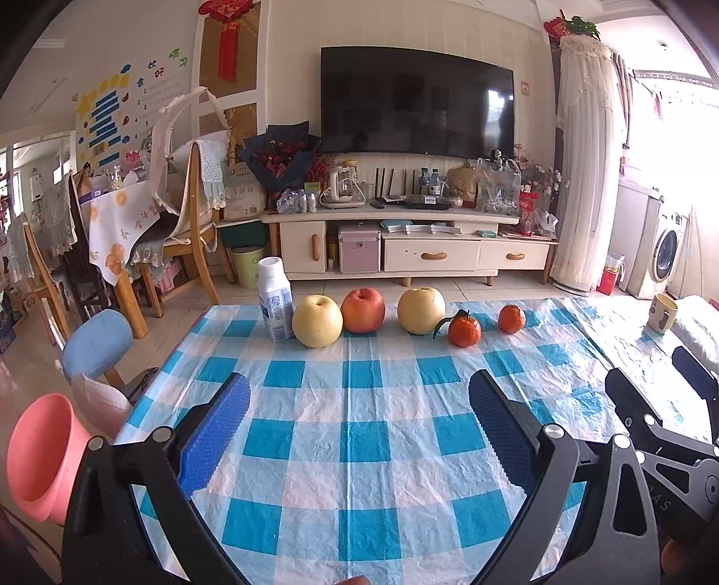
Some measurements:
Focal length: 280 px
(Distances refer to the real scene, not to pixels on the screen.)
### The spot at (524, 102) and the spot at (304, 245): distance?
1.76 metres.

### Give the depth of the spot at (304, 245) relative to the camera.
1.43 metres.

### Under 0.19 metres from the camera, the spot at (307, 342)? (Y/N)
N.

